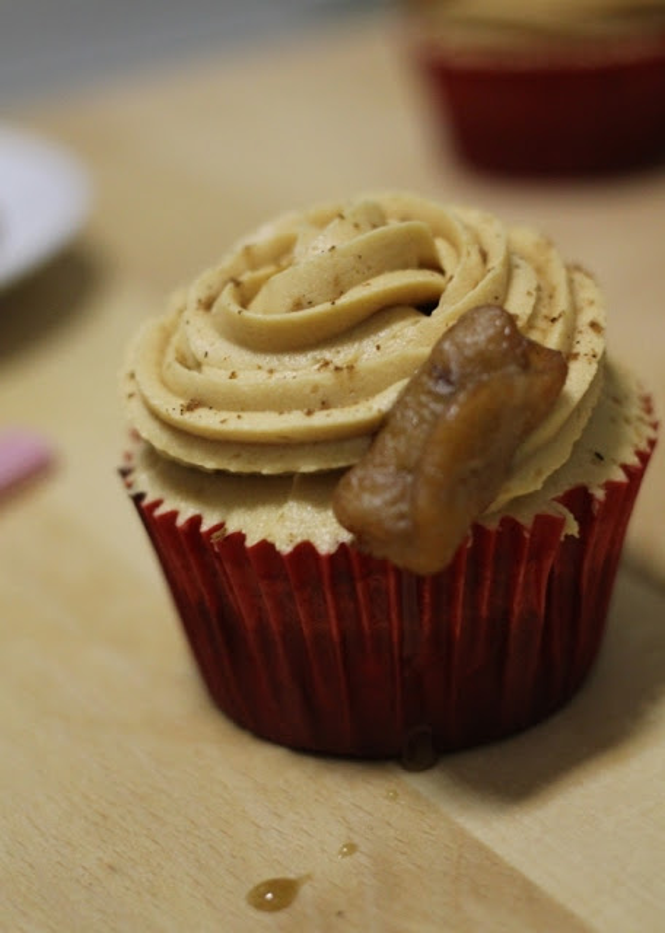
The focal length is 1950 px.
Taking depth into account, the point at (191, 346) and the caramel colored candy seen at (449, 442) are 4.7 cm apart.
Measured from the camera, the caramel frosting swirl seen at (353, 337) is 25.3 cm away.
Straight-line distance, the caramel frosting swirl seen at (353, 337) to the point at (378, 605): 3.5 cm.
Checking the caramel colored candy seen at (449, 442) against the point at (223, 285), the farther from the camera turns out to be the point at (223, 285).
